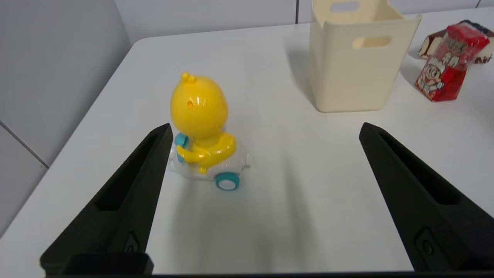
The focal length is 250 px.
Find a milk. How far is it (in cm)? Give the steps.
Position in the image: (443, 65)
Edge pixels: (434, 51), (466, 71)
Apparent span = sqrt((466 - 434)^2 + (71 - 51)^2) = 38 px
Actual span ≈ 4.6 cm
Depth = focal length * actual span / apparent span = 250 * 4.6 / 38 = 30.3 cm
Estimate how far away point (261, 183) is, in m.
0.272
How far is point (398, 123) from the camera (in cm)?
32.1
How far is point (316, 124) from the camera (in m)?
0.332
